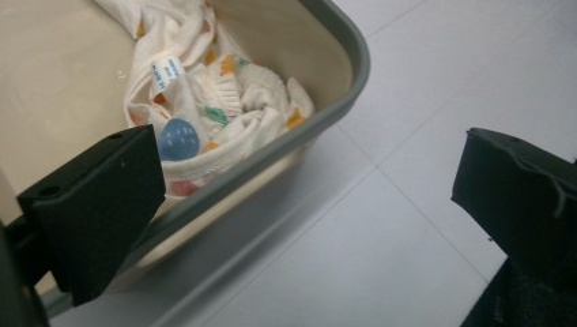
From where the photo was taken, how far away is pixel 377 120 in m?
0.237

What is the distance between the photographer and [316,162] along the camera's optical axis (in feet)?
0.701

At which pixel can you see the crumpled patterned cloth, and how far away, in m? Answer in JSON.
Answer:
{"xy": [210, 102], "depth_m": 0.166}

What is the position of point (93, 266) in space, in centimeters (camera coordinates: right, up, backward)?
(-4.1, -2.1, -6.1)

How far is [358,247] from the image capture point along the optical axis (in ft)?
0.637

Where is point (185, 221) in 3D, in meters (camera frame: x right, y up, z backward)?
(-0.036, -0.020, -0.102)

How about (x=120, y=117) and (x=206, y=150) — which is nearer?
(x=206, y=150)

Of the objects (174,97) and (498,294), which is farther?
(498,294)

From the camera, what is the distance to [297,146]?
0.125m

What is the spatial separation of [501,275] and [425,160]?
0.094 metres

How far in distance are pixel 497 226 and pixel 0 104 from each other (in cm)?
26.7

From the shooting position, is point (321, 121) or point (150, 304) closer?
point (321, 121)

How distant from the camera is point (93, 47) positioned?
21.4 centimetres

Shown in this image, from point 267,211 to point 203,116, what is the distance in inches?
2.89

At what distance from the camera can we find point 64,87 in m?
0.198

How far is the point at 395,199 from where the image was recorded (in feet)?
0.697

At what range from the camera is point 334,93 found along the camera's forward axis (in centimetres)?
17.0

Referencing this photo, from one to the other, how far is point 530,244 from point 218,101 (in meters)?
0.152
